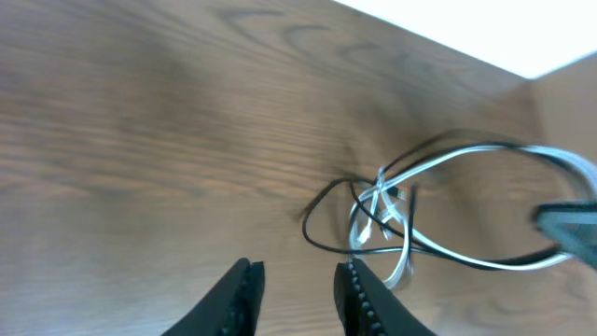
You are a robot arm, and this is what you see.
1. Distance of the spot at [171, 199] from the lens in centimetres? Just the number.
32.2
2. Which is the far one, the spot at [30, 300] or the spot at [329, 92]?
spot at [329, 92]
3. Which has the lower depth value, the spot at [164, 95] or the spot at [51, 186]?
spot at [51, 186]
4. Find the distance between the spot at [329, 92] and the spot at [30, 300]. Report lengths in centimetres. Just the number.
41.7
